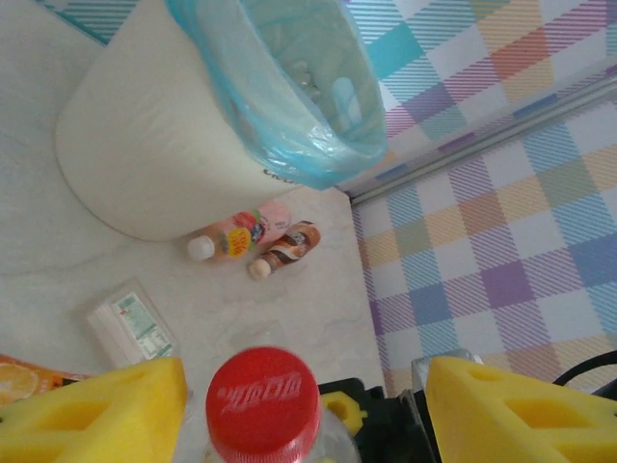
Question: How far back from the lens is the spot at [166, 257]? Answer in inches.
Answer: Its depth is about 20 in.

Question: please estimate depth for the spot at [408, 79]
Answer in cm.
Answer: Depth: 71 cm.

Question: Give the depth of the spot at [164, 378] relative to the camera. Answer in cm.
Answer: I'd say 8 cm.

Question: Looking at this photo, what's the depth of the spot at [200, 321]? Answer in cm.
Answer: Looks like 50 cm.

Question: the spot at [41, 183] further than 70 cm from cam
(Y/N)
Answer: N

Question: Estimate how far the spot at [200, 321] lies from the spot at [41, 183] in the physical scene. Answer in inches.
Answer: They're about 10 in apart.

